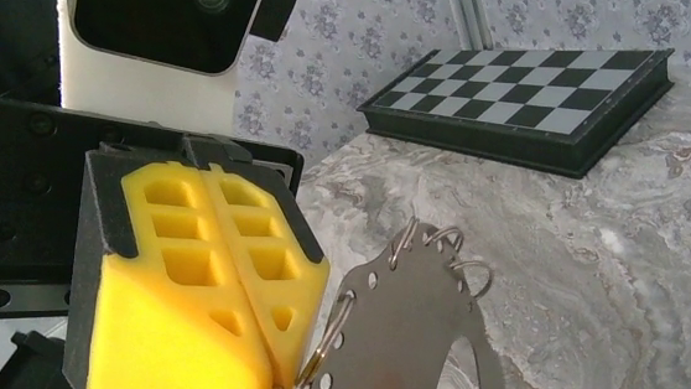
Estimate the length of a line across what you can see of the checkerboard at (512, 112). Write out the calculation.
Physical size ~ 35.8 cm
Opposite edges: (362, 111), (642, 113)
Apparent size = sqrt((642 - 362)**2 + (113 - 111)**2) = 280 px
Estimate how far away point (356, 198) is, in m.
0.636
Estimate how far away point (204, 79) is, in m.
0.141
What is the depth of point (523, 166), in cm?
53.8
